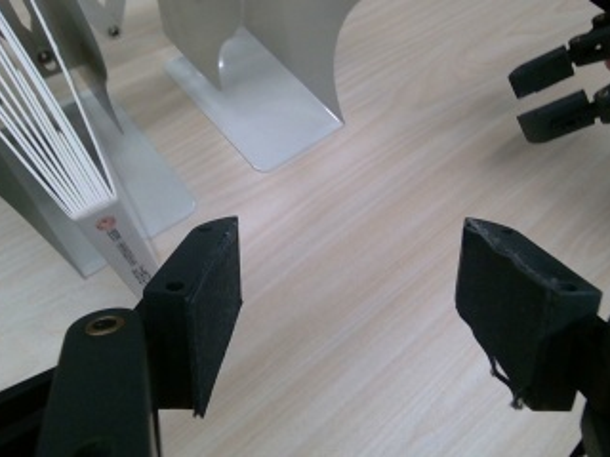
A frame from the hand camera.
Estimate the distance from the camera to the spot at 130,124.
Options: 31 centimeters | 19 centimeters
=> 31 centimeters
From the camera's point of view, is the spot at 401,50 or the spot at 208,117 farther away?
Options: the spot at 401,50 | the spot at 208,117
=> the spot at 401,50
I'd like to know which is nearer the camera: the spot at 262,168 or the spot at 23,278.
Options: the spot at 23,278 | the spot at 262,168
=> the spot at 23,278
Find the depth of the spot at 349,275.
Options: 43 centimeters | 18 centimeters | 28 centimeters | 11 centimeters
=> 28 centimeters
